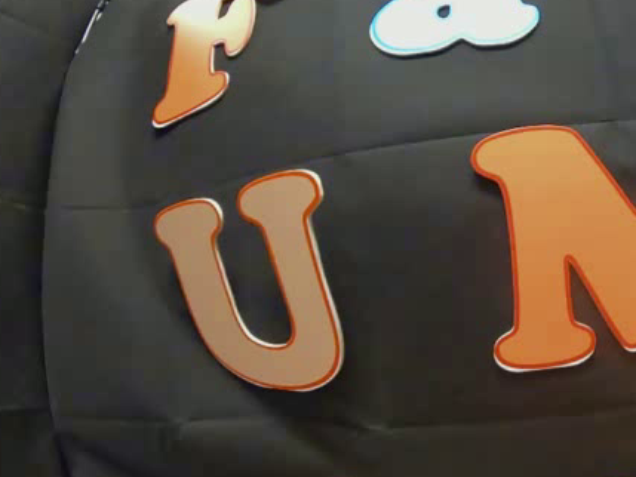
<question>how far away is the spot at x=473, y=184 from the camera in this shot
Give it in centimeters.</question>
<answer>53.3 centimeters</answer>
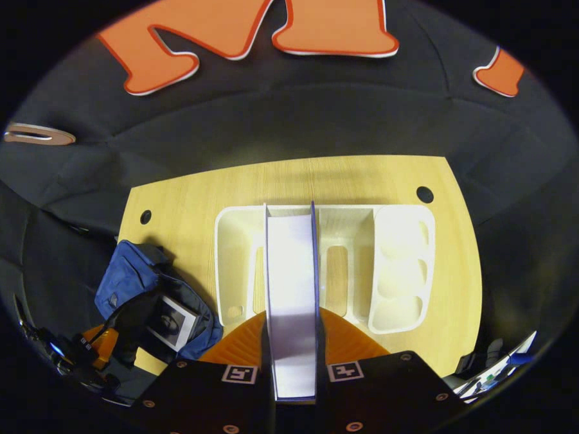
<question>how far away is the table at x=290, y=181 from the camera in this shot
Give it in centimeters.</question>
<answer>55.1 centimeters</answer>
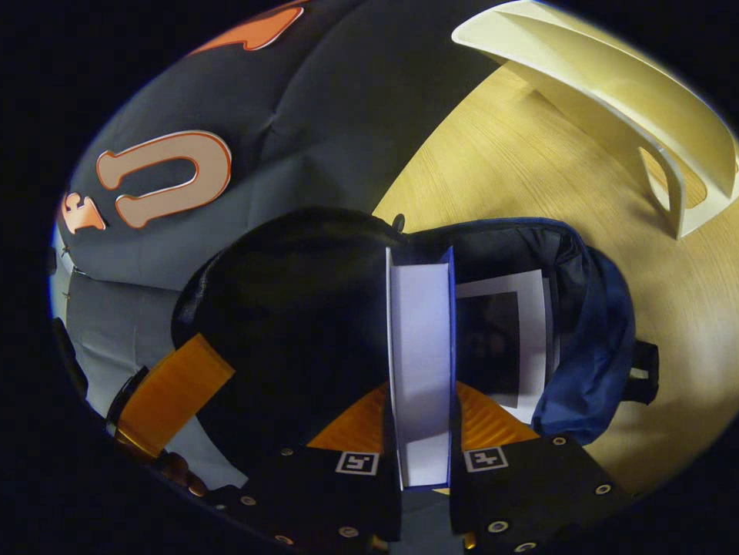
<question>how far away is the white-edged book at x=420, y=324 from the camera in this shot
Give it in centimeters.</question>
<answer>12.7 centimeters</answer>
